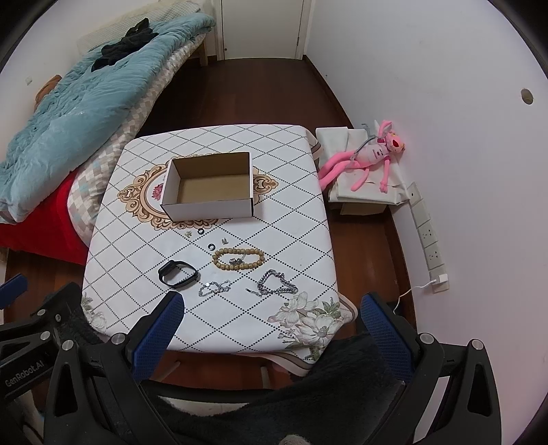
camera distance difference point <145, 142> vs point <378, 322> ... 43.5 centimetres
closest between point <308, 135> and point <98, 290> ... point <98, 290>
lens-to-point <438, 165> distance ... 54.7 centimetres
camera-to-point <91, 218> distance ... 43.3 centimetres
